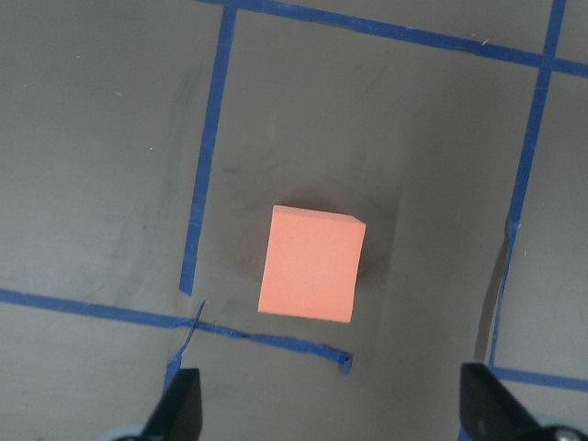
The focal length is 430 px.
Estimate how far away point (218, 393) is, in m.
0.337
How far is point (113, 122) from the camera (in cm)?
30.8
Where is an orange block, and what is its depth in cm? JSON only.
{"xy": [315, 245], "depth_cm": 26.8}
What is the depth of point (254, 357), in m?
0.335
